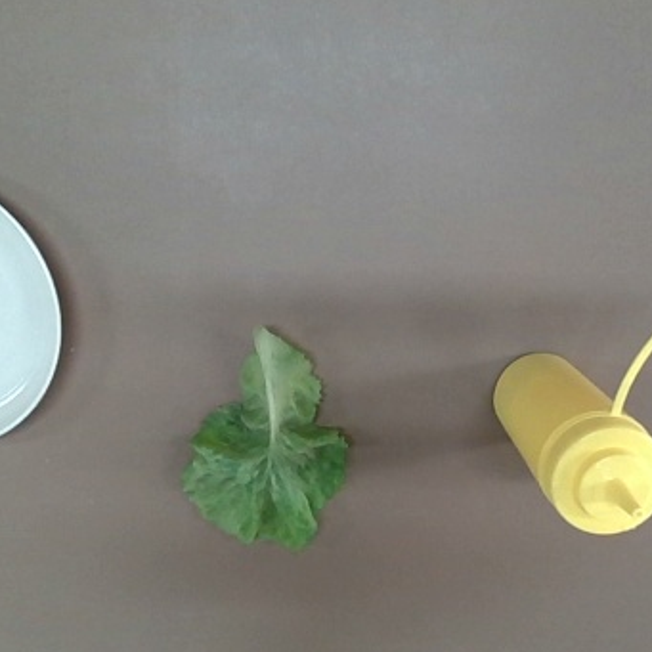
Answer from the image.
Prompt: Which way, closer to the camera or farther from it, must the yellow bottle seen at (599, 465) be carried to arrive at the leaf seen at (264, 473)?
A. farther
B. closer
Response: A.

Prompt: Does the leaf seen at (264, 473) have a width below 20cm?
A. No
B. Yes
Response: B.

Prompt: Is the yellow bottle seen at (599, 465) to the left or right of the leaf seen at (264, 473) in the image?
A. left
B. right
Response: B.

